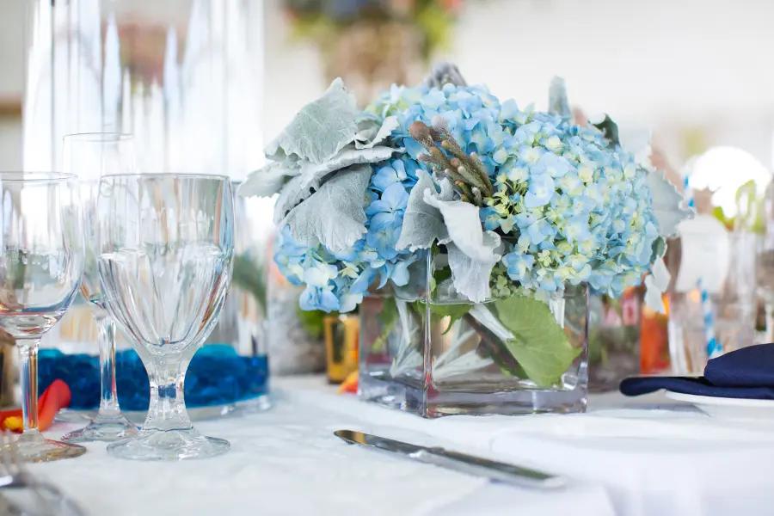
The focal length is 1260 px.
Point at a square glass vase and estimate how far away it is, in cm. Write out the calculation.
Location: (474, 348)
Opposite edges: (360, 343), (586, 352)
Size in the image = sqrt((586 - 360)**2 + (352 - 343)**2) = 226 px
Real size ~ 15.7 cm
Distance from the camera = focal length * real size / size in the image = 1260 * 15.7 / 226 = 87.5 cm
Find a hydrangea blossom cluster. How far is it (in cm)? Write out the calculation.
Location: (457, 198)
Opposite edges: (248, 184), (684, 215)
Size in the image = sqrt((684 - 248)**2 + (215 - 184)**2) = 437 px
Real size ~ 29.7 cm
Distance from the camera = focal length * real size / size in the image = 1260 * 29.7 / 437 = 85.6 cm
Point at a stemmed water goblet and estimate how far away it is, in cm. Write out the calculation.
Location: (90, 168)
Opposite edges: (95, 132), (106, 439)
Size in the image = sqrt((106 - 95)**2 + (439 - 132)**2) = 307 px
Real size ~ 21.2 cm
Distance from the camera = focal length * real size / size in the image = 1260 * 21.2 / 307 = 87.0 cm
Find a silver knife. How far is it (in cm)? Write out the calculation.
Location: (457, 461)
Opposite edges: (334, 432), (564, 485)
Size in the image = sqrt((564 - 334)**2 + (485 - 432)**2) = 236 px
Real size ~ 13.5 cm
Distance from the camera = focal length * real size / size in the image = 1260 * 13.5 / 236 = 72.1 cm
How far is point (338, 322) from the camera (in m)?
1.098
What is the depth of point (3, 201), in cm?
76.7
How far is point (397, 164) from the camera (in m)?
0.855
